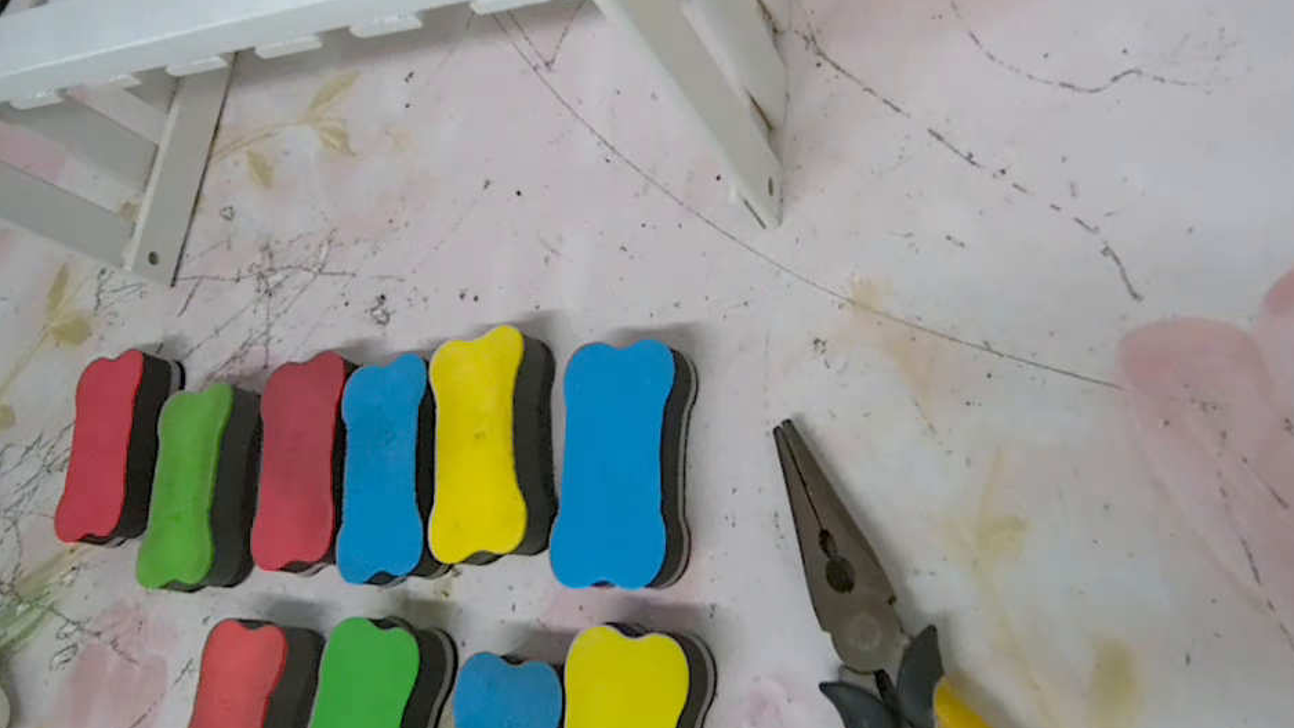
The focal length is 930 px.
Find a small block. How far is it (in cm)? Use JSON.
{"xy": [123, 390], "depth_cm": 37.9}
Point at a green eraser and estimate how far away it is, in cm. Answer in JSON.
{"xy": [390, 666], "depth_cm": 29.1}
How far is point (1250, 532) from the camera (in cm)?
23.0
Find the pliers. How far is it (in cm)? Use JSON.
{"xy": [914, 701], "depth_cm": 23.4}
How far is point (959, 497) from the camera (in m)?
0.259
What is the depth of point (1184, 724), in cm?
22.3
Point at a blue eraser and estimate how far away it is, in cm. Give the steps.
Pixel: (620, 539)
Opposite edges: (563, 460), (681, 465)
Apparent span = √((681 - 563)² + (465 - 460)²) = 118 px
True span ≈ 3.7 cm
Distance = focal length · true span / apparent span = 930 · 3.7 / 118 = 29.2 cm
